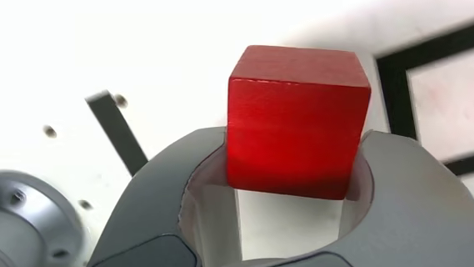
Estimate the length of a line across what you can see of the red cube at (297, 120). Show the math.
Physical size ≈ 3.9 cm
Edges: (228, 114), (363, 127)
Size in the image = √((363 - 228)² + (127 - 114)²) = 136 px
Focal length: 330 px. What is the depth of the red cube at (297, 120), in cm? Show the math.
Depth = focal length × physical size / size in the image = 330 × 3.9 / 136 = 9.5 cm
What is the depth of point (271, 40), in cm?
20.1
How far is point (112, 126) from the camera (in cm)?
23.7
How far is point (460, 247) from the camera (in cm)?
6.3
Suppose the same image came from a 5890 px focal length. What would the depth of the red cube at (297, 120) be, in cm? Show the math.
Depth = focal length × physical size / size in the image = 5890 × 3.9 / 136 = 168.9 cm
